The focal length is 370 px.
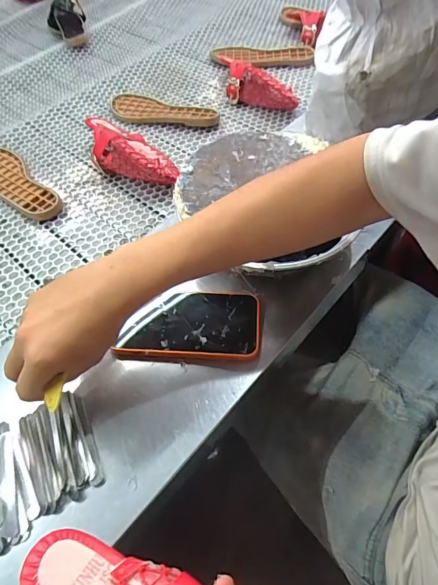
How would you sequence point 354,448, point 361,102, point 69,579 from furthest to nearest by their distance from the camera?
1. point 361,102
2. point 354,448
3. point 69,579

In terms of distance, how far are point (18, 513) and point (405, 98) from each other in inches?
26.12

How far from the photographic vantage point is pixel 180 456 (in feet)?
1.117

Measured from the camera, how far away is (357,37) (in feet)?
1.616

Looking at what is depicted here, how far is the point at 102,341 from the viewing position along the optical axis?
30.8 cm

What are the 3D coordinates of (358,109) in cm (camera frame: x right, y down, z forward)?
(19.2, -25.0, 50.6)

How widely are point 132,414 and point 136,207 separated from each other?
1.066 feet

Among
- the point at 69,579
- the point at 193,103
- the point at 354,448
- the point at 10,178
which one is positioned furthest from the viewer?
the point at 193,103

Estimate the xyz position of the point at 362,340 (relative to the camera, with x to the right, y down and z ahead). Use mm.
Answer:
(215, 72, 553)

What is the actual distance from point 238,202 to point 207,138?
413mm

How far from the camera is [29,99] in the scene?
29.17 inches

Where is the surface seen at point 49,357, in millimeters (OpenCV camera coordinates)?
(-128, 50, 280)

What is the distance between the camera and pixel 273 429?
48.6 centimetres

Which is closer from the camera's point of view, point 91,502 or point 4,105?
point 91,502

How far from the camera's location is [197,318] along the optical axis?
0.408 m

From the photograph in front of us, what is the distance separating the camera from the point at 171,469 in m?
0.334

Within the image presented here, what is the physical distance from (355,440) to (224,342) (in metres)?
0.219

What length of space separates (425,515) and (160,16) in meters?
1.137

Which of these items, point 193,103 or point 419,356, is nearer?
point 419,356

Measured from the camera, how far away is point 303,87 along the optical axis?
743mm

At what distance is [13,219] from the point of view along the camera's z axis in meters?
0.560

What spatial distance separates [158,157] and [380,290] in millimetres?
415

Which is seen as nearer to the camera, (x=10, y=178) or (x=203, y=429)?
(x=203, y=429)
